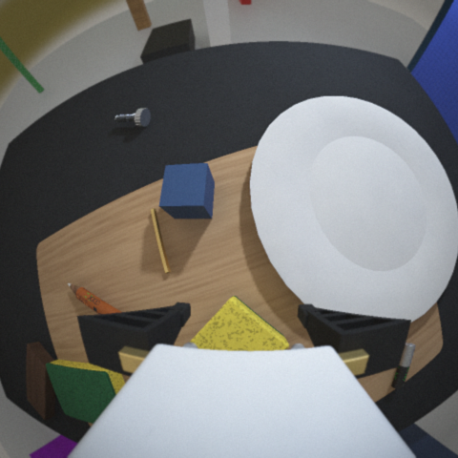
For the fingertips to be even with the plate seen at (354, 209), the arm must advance 6.2 cm.
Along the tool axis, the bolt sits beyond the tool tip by 7.9 cm.
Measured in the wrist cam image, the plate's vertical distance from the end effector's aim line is 7.0 cm up.
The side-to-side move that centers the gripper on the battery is 16.1 cm right.
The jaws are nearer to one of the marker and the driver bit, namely the driver bit.
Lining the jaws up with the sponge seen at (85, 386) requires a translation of 16.4 cm left and 11.1 cm down.
